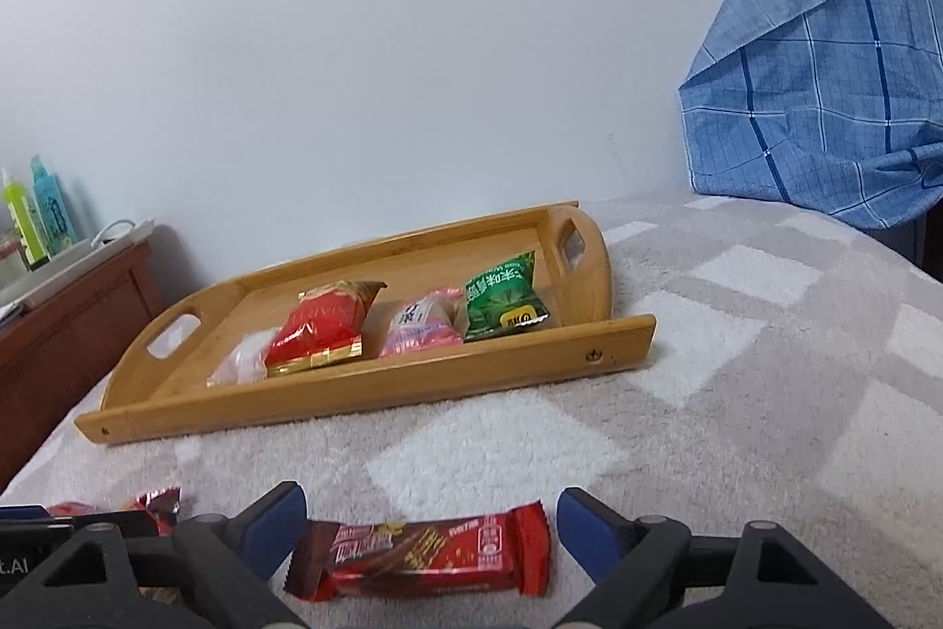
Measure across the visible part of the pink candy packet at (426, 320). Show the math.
Real size ≈ 4.1 cm
Edge pixels: (390, 326), (464, 314)
Size in the image = sqrt((464 - 390)^2 + (326 - 314)^2) = 75 px
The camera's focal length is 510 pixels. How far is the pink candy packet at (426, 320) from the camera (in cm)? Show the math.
Distance = focal length * real size / size in the image = 510 * 4.1 / 75 = 27.9 cm
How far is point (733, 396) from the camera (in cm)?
20.4
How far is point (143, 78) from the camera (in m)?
0.598
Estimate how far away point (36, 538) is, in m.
0.109
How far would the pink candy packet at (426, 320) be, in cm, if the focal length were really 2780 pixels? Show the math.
Distance = focal length * real size / size in the image = 2780 * 4.1 / 75 = 152.0 cm
